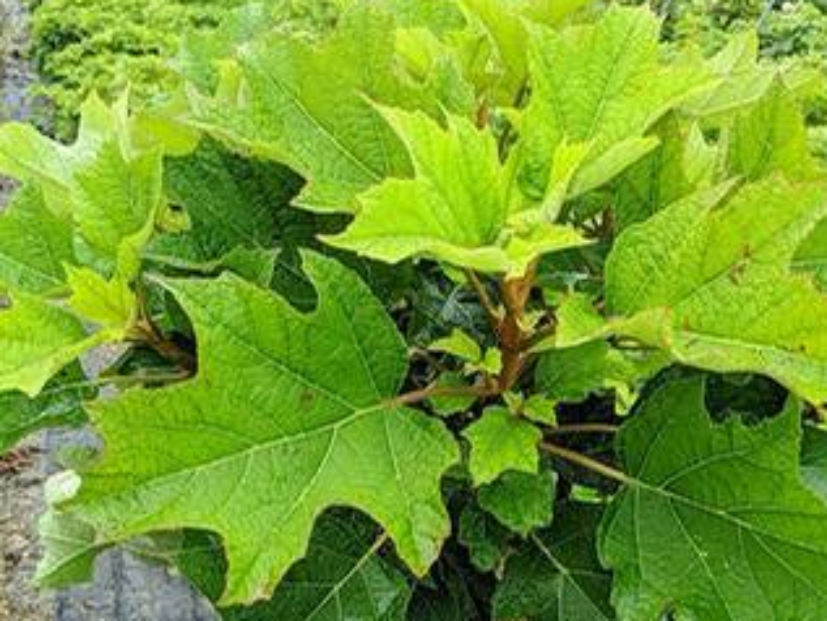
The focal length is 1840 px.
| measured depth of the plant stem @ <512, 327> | 1.31 m |
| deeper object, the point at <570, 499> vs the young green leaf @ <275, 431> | the point at <570, 499> |
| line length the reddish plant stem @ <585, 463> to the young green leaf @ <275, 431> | 0.26 m |
